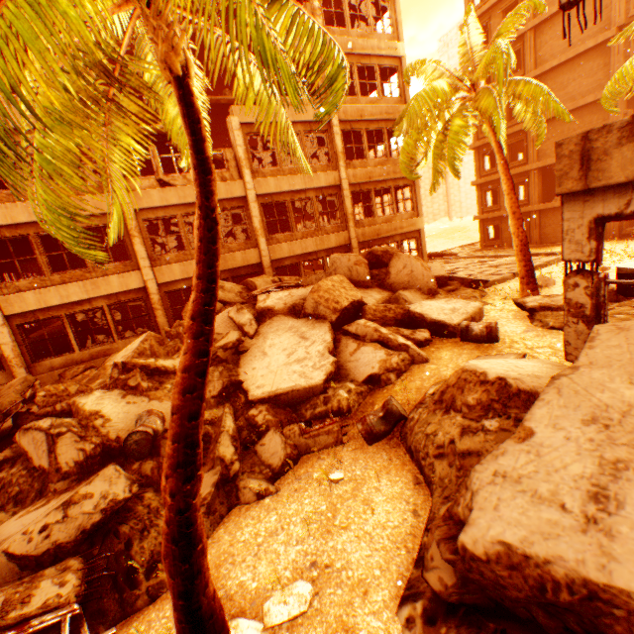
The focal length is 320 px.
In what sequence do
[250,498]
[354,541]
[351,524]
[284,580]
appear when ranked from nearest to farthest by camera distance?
1. [284,580]
2. [354,541]
3. [351,524]
4. [250,498]

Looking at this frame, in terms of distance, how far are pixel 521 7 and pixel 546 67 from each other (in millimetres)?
13522

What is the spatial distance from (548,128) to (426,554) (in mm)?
30444

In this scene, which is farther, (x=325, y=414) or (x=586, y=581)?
(x=325, y=414)

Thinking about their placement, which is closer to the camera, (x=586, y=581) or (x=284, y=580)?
(x=586, y=581)

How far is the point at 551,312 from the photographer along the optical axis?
8523mm

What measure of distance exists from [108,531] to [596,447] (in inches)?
223

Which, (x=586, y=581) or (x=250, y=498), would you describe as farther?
(x=250, y=498)

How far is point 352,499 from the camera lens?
193 inches

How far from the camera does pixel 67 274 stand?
11.9 m

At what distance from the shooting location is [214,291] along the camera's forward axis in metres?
3.28

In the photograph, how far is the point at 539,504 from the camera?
7.30 feet

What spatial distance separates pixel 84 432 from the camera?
5801 mm

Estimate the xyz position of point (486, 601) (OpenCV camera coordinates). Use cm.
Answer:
(140, 235, 262)

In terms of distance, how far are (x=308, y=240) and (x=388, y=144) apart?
289 inches

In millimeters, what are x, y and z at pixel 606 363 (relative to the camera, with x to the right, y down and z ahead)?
(2671, 425, 2922)

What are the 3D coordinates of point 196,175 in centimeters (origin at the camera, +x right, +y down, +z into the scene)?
(-133, -156, 349)

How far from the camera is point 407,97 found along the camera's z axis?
57.2ft

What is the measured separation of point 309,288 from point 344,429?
18.8ft

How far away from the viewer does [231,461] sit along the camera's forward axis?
19.0ft

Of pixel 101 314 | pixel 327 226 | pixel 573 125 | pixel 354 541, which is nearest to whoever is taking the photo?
pixel 354 541

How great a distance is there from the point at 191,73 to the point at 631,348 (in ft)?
17.4

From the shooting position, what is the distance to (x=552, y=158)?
916 inches
